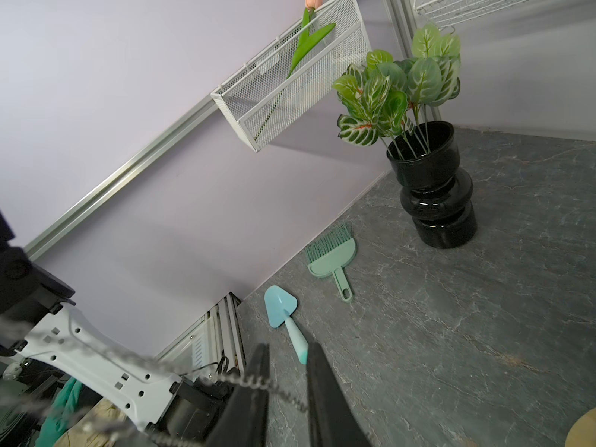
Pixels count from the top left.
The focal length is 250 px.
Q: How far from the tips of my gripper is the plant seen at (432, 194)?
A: It's 14.4in.
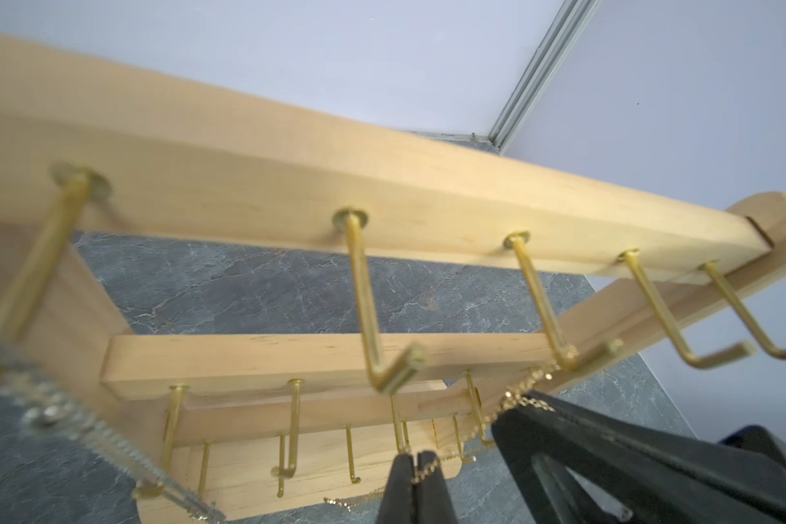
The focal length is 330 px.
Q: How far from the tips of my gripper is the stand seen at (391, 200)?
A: It's 2.9in.
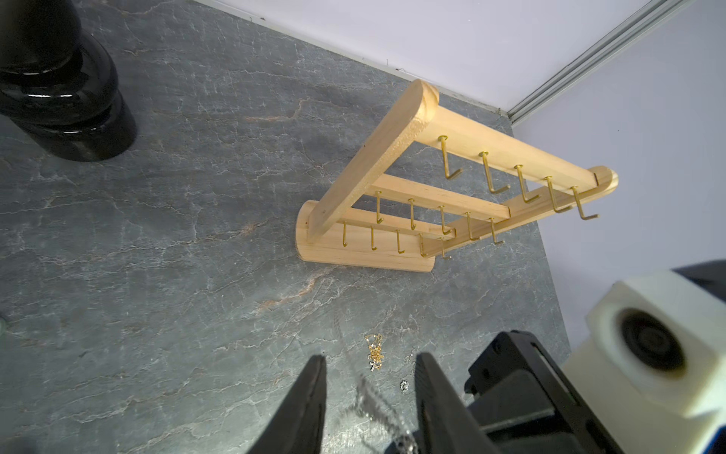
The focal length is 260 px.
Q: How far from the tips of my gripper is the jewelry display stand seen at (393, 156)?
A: It's 5.3in.
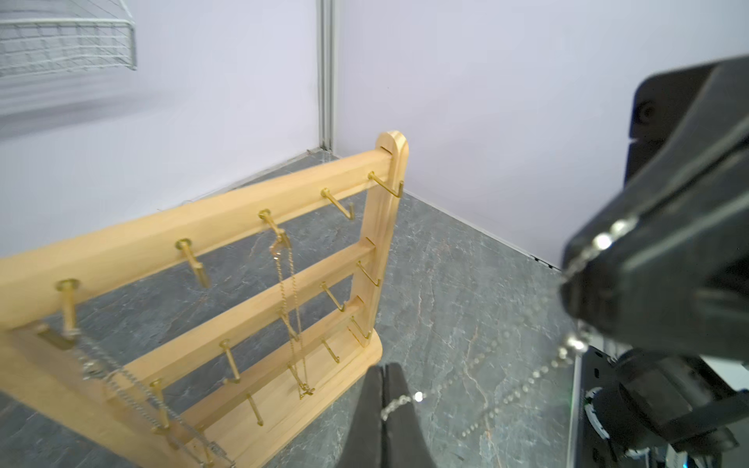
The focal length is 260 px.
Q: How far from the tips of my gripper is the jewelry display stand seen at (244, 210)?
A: It's 4.3in.
